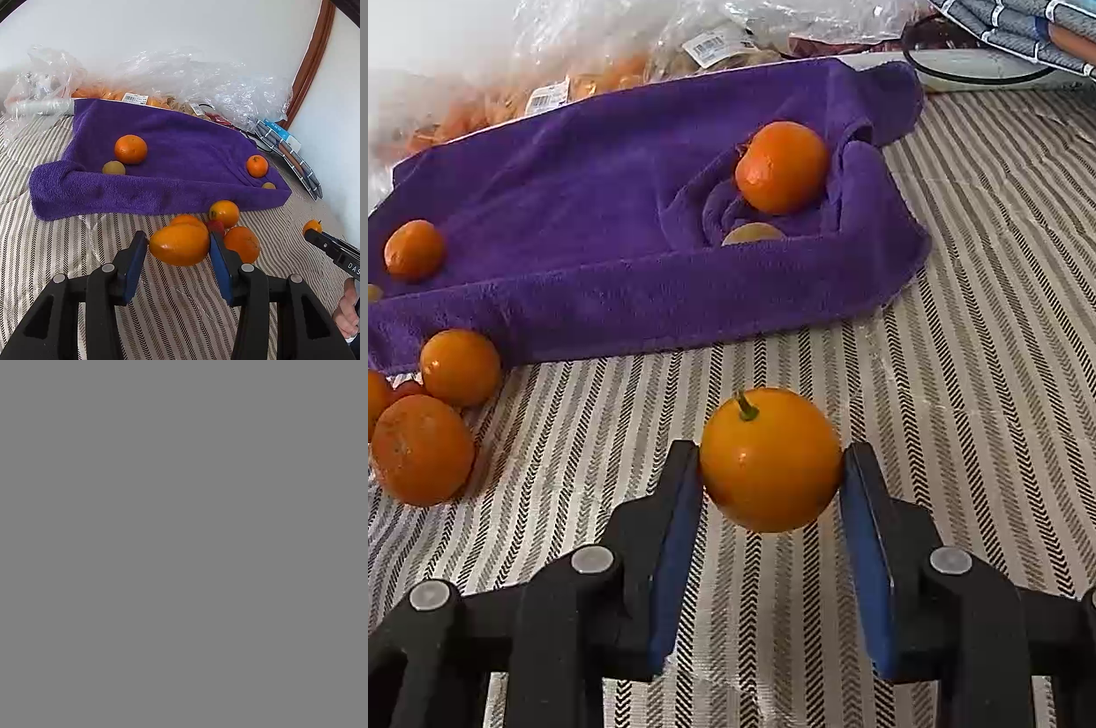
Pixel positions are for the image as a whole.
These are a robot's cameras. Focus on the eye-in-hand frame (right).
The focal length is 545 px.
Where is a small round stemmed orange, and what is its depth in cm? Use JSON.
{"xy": [771, 461], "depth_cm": 10.4}
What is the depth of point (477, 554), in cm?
14.9
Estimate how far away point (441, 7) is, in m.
0.432
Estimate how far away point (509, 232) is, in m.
0.296
